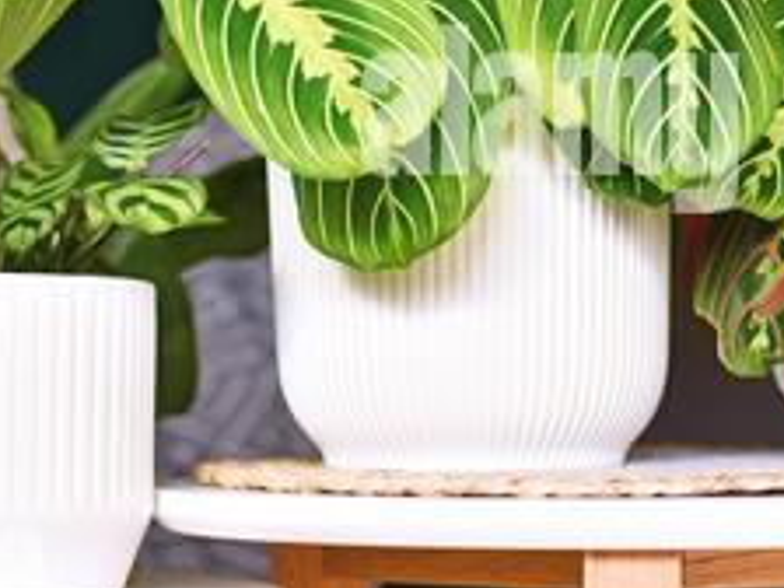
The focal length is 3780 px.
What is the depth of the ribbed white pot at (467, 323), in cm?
132.7
